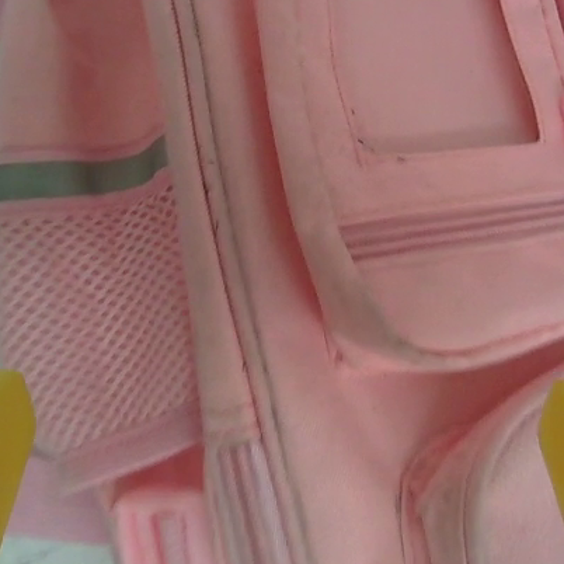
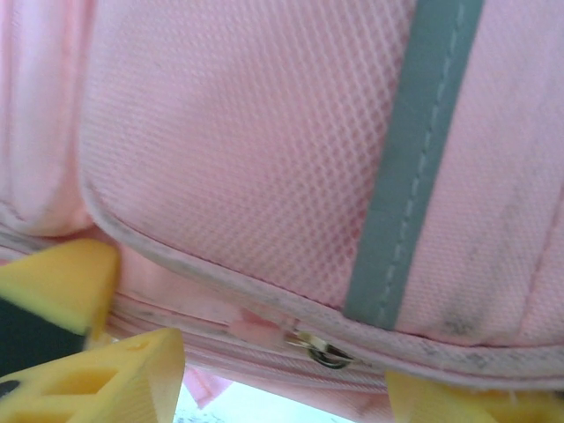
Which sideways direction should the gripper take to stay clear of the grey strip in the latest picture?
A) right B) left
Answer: B)
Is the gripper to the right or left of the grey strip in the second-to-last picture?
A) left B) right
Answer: B)
